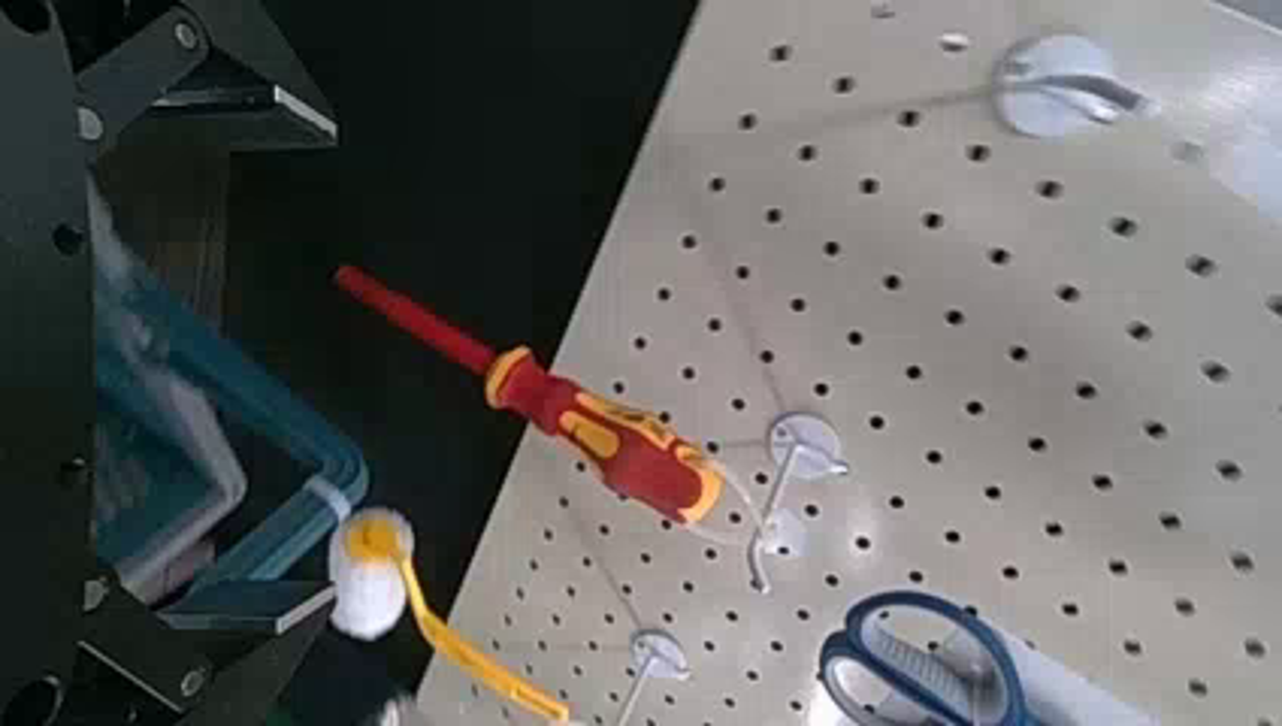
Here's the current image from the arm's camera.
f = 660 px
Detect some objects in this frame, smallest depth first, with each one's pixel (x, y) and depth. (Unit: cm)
white pegboard hook: [1047, 86], 22.6 cm
red yellow screwdriver: [636, 455], 24.1 cm
white pegboard: [1047, 373], 26.4 cm
white pegboard hook: [802, 446], 31.1 cm
yellow brush: [373, 576], 34.5 cm
white pegboard hook: [654, 651], 39.3 cm

